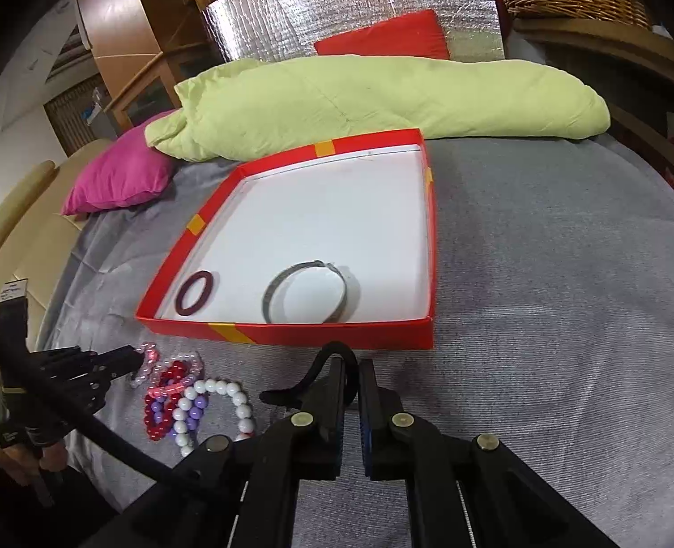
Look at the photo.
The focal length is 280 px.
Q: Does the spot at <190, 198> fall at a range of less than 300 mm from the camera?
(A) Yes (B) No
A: (B) No
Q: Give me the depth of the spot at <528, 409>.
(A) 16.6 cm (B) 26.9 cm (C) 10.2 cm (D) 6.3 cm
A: (C) 10.2 cm
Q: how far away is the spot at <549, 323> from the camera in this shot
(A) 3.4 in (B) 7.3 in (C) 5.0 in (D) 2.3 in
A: (C) 5.0 in
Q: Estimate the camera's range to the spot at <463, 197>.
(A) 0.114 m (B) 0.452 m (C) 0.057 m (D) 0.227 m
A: (D) 0.227 m
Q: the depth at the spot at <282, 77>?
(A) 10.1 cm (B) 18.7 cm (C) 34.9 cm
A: (C) 34.9 cm
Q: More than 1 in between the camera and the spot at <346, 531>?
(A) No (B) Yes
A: (B) Yes
